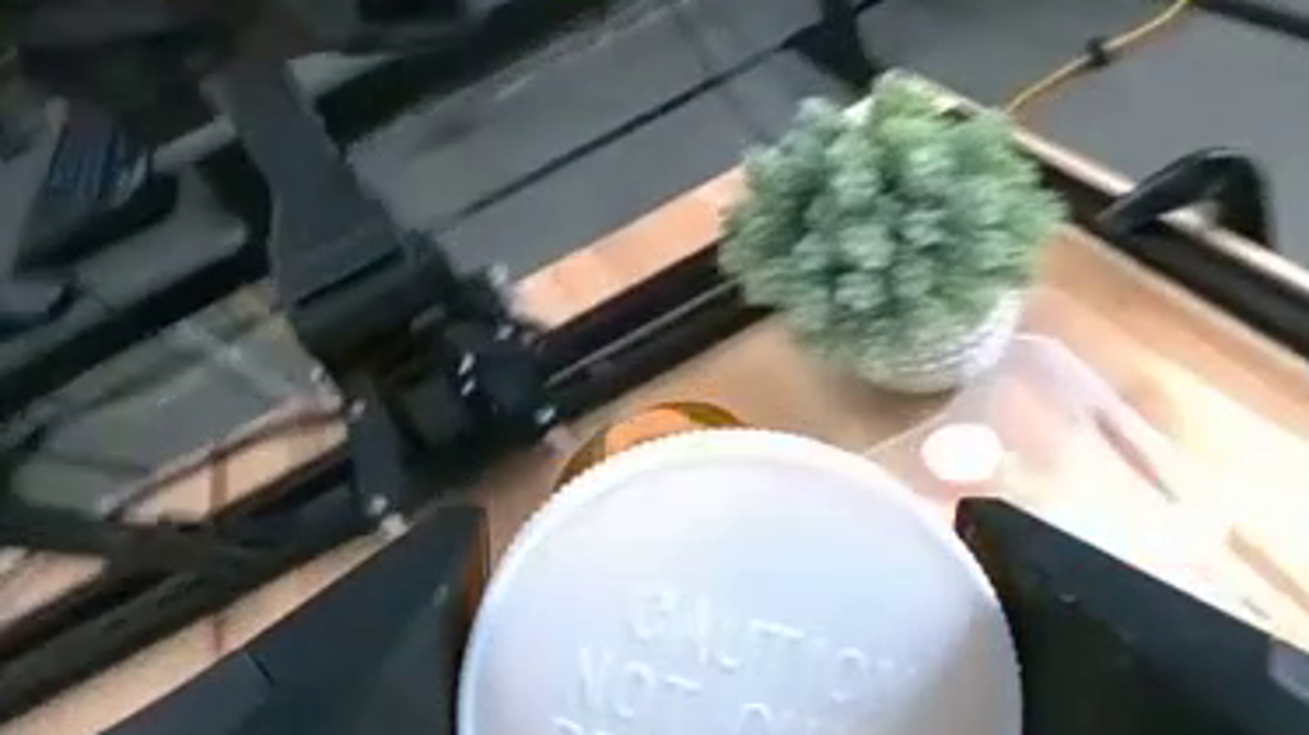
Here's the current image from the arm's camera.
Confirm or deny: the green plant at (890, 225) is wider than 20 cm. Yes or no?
no

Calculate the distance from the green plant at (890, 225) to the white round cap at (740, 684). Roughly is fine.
43 cm

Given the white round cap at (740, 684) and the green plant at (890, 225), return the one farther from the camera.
the green plant

